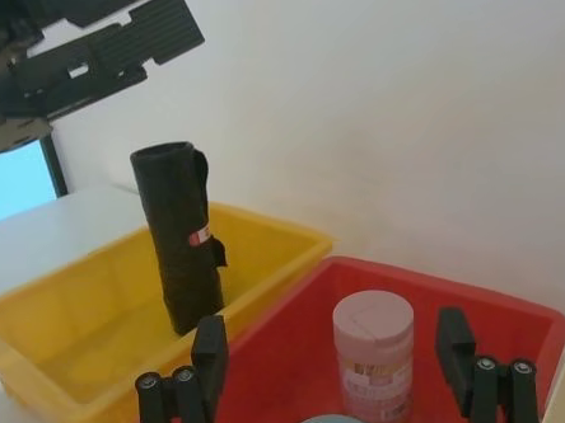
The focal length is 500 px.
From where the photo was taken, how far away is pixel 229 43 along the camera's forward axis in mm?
511

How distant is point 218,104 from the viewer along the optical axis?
21.91 inches

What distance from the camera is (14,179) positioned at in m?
1.072

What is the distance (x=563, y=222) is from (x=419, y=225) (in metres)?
0.118

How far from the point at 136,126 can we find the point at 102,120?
8.6 centimetres

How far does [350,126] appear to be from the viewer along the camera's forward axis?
0.447 m

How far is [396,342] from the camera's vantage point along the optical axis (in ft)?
0.926

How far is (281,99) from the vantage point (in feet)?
1.611

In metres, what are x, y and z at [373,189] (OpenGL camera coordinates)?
(0.084, 0.020, -0.455)

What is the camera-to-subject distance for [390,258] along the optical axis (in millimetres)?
468

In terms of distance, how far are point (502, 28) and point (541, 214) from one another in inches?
5.40

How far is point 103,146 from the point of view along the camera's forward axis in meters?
0.769

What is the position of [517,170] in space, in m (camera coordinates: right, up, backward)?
(0.174, 0.030, -0.361)

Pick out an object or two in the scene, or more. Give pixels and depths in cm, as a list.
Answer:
- garbage bag [181, 235]: 39.0 cm

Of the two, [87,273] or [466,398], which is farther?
[87,273]

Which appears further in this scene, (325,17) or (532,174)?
(325,17)

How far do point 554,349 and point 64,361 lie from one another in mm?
366

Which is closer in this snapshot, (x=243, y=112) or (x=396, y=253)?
(x=396, y=253)
